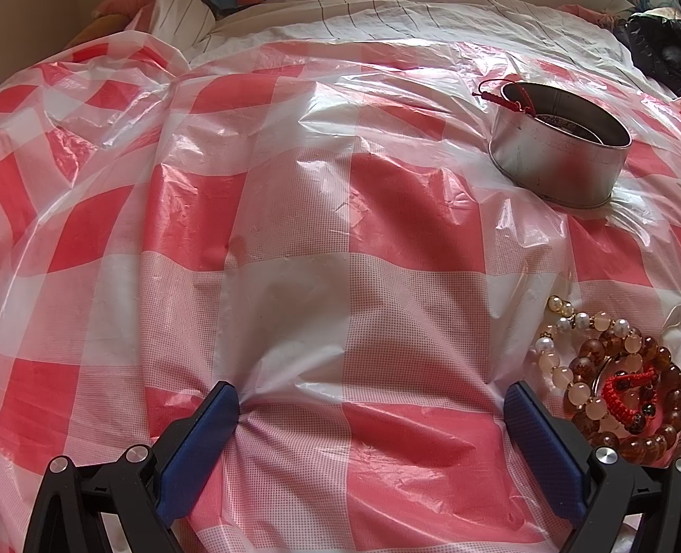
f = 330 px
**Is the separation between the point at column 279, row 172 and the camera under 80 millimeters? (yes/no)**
no

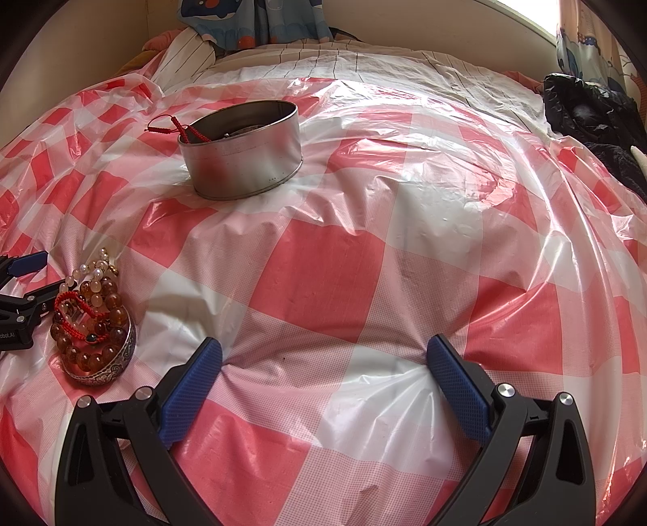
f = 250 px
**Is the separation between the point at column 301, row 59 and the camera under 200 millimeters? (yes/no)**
no

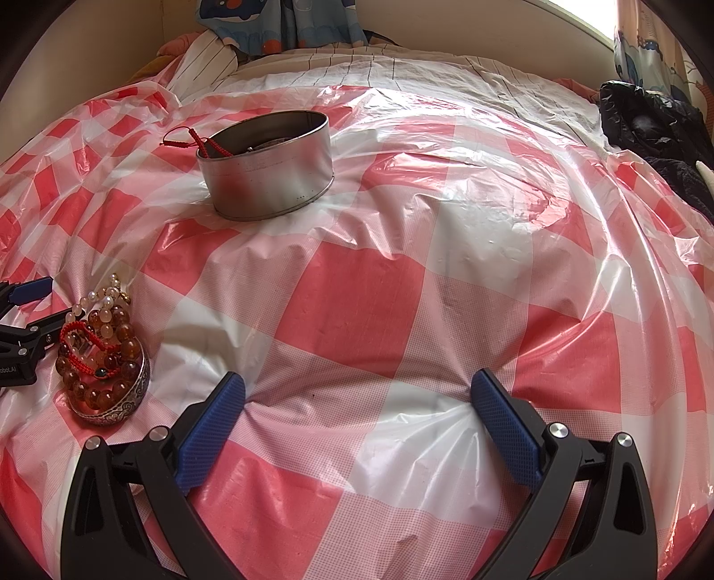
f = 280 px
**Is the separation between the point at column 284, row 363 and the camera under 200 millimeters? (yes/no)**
yes

